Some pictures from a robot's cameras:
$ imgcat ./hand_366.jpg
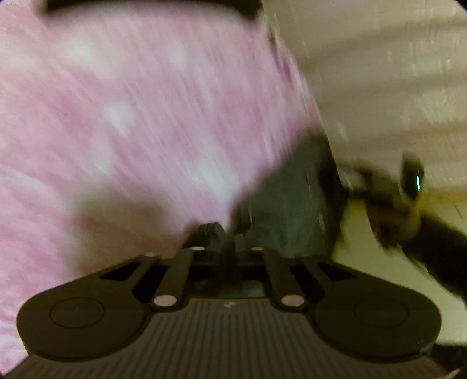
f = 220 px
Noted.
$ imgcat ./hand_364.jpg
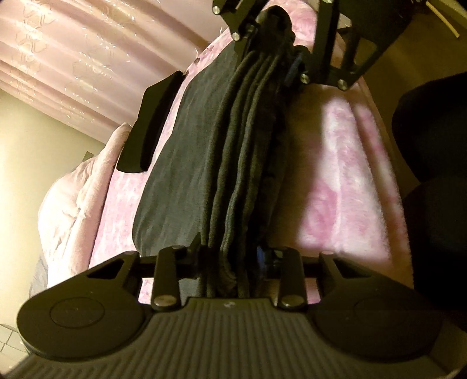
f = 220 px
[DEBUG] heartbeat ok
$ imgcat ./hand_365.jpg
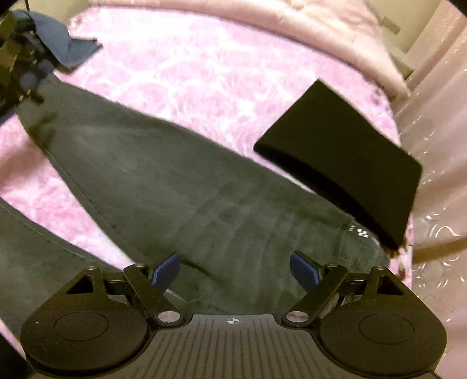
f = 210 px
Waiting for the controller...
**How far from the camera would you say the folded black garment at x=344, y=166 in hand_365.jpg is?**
~33.1 centimetres

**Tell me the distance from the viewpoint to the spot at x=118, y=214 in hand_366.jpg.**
~15.2 centimetres

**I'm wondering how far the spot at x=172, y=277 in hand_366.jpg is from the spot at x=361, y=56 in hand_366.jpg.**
~79.5 centimetres

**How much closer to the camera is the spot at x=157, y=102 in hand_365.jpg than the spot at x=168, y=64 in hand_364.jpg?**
49.1 centimetres

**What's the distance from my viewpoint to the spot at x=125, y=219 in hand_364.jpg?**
~49.6 centimetres

